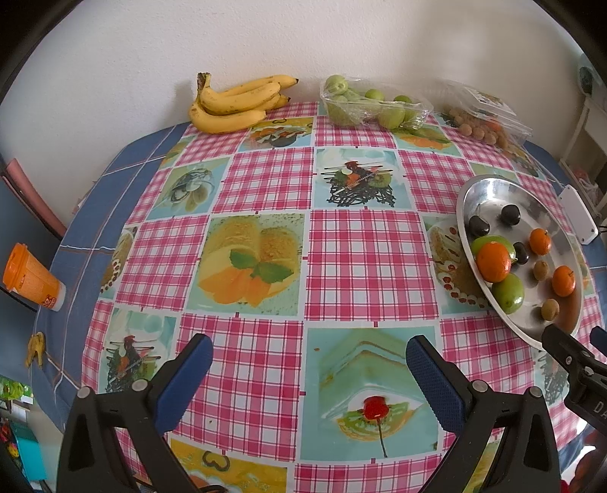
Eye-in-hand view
[request] I'd like to know which is nearer the camera: the point at column 421, row 411 or the point at column 310, row 170.
[reply] The point at column 421, row 411.
[request] I'd like to know which is nearer the camera: the point at column 233, row 92 or the point at column 401, row 432.
[reply] The point at column 401, row 432.
[request] What is the depth value of the point at column 507, row 294? No need to be exact. Say it as you would aloud.
[reply] Fifteen centimetres.
[request] How far does the point at column 404, row 428 lie from the point of view of this shot? No need to be exact. Say it as you would aloud.
[reply] Fourteen centimetres.
[request] Let me know the depth of the point at column 272, row 327. No need to be exact. Say it as you would aloud.
[reply] Nineteen centimetres.
